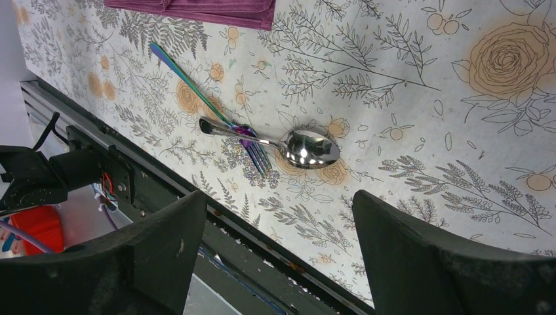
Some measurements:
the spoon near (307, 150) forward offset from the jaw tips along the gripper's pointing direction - 8.6 cm
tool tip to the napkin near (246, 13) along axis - 17.7 cm
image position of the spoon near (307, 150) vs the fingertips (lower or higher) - Higher
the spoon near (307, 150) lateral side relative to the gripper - Right
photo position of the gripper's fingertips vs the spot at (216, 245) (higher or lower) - Higher
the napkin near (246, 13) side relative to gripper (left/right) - Left
